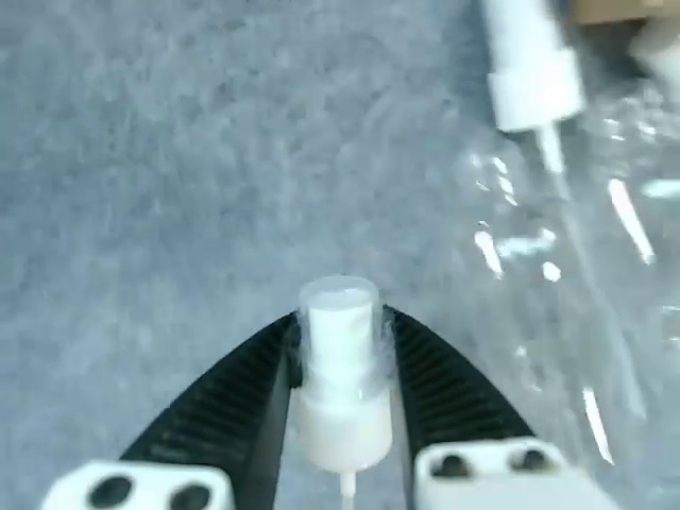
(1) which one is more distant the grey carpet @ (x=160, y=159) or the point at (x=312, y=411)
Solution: grey carpet @ (x=160, y=159)
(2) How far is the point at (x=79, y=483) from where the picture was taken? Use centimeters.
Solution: 7.3
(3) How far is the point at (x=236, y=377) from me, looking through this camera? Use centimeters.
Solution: 10.6
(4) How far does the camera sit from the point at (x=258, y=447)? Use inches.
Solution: 3.4
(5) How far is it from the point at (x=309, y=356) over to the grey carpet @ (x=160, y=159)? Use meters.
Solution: 0.080
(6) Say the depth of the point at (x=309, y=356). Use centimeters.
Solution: 12.6
